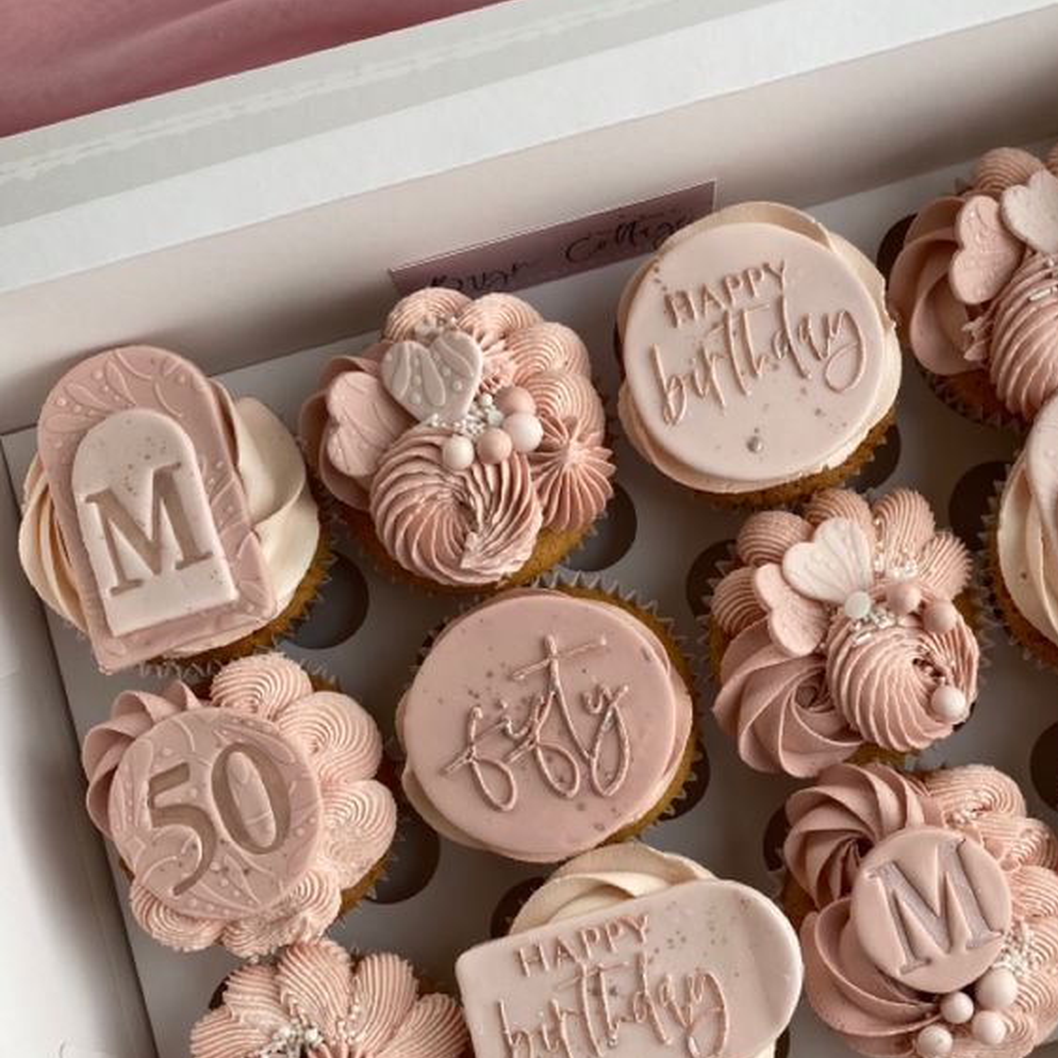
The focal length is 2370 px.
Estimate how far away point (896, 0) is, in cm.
50.5
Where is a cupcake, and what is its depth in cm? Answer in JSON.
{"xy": [632, 1006], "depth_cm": 53.2}
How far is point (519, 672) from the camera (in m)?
0.547
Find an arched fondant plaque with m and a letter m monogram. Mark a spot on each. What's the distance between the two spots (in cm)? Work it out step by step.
Arched fondant plaque with m: pixel (151, 506), depth ≈ 53.9 cm
Letter m monogram: pixel (934, 909), depth ≈ 53.5 cm
Difference across the image ≈ 20.0 cm
Depth difference = 53.9 - 53.5 = 0.4 cm
Straight-line distance = sqrt(difference across the image^2 + depth difference^2) = sqrt(20.0^2 + 0.4^2) = 20.0 cm
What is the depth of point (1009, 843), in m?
0.546
